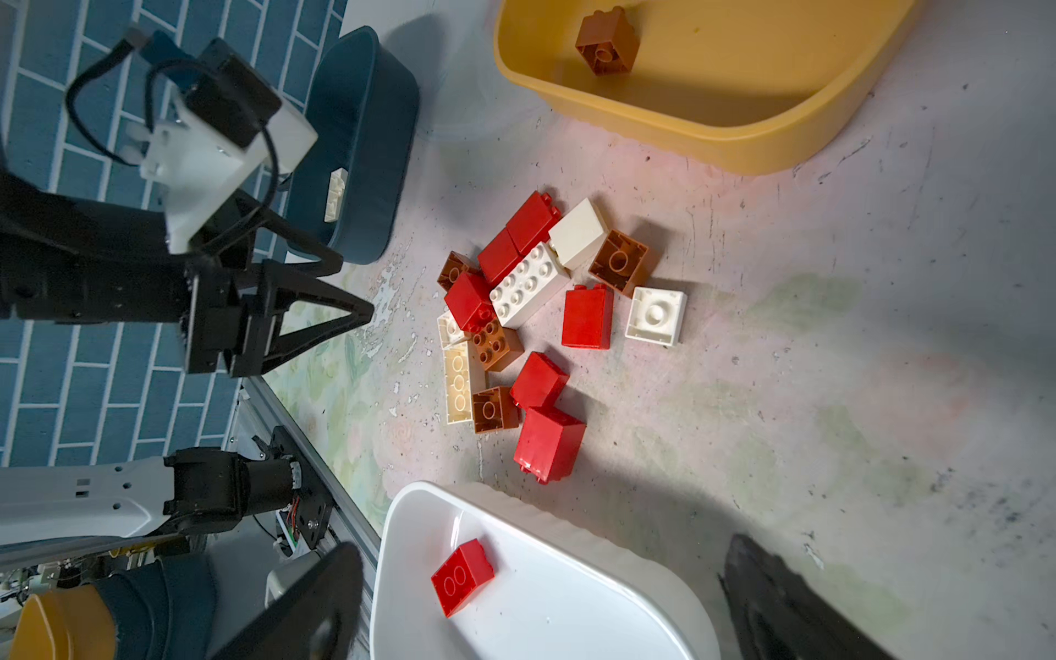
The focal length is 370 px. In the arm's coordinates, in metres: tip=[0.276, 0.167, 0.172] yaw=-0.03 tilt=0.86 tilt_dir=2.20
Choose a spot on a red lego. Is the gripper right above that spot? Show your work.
Red lego: at (463, 573)
Going straight down, the gripper lands at: (691, 473)
Error right in the image ≈ -0.173 m
Error up in the image ≈ -0.084 m
Image right, in the arm's axes = (cos(yaw), sin(yaw)) = (cos(-0.03), sin(-0.03)) = (1.000, -0.030)
Image up, in the arm's axes = (-sin(yaw), cos(yaw)) = (0.030, 1.000)
Move = error right * image right + error up * image up = -0.173 * (1.000, -0.030) + (-0.084) * (0.030, 1.000) = (-0.176, -0.079) m
Goal = tip + move = (0.276, 0.167) + (-0.176, -0.079) = (0.100, 0.088) m
Length of the move = sqrt((-0.176)^2 + (-0.079)^2) = 0.193 m
Lined up (within 0.02 m)? 0.193 >= 0.02, so no
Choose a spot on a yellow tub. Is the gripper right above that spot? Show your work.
Yellow tub: at (753, 76)
Going straight down, the gripper lands at: (691, 473)
Error right in the image ≈ 0.053 m
Error up in the image ≈ 0.224 m
Image right, in the arm's axes = (cos(yaw), sin(yaw)) = (cos(-0.03), sin(-0.03)) = (1.000, -0.030)
Image up, in the arm's axes = (-sin(yaw), cos(yaw)) = (0.030, 1.000)
Move = error right * image right + error up * image up = 0.053 * (1.000, -0.030) + 0.224 * (0.030, 1.000) = (0.060, 0.222) m
Goal = tip + move = (0.276, 0.167) + (0.060, 0.222) = (0.336, 0.389) m
Length of the move = sqrt(0.060^2 + 0.222^2) = 0.230 m
Lined up (within 0.02 m)? 0.230 >= 0.02, so no
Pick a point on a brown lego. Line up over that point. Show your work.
Brown lego: at (606, 42)
Going straight down, the gripper lands at: (691, 473)
Error right in the image ≈ -0.028 m
Error up in the image ≈ 0.270 m
Image right, in the arm's axes = (cos(yaw), sin(yaw)) = (cos(-0.03), sin(-0.03)) = (1.000, -0.030)
Image up, in the arm's axes = (-sin(yaw), cos(yaw)) = (0.030, 1.000)
Move = error right * image right + error up * image up = -0.028 * (1.000, -0.030) + 0.270 * (0.030, 1.000) = (-0.020, 0.271) m
Goal = tip + move = (0.276, 0.167) + (-0.020, 0.271) = (0.256, 0.438) m
Length of the move = sqrt((-0.020)^2 + 0.271^2) = 0.272 m
Lined up already (within 0.02 m)? 0.272 >= 0.02, so no
